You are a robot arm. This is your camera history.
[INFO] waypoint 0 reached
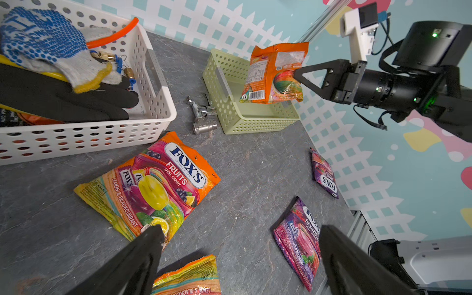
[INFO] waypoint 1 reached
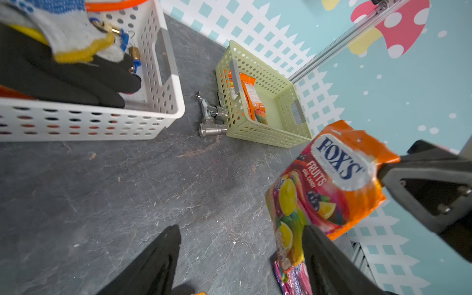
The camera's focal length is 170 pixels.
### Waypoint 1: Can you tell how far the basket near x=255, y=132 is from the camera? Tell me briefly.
Roughly 37.5 centimeters from the viewpoint.

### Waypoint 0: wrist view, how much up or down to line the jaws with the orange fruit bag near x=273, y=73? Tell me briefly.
Target offset 5.2 centimeters up.

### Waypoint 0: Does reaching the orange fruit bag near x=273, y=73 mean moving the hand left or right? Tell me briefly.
The orange fruit bag near x=273, y=73? right.

